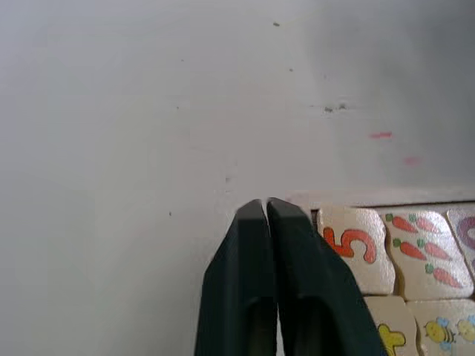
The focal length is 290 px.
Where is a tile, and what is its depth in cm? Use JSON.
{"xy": [353, 231], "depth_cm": 12.6}
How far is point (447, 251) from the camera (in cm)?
12.0
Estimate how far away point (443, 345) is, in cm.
10.3
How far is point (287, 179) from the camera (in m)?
0.143
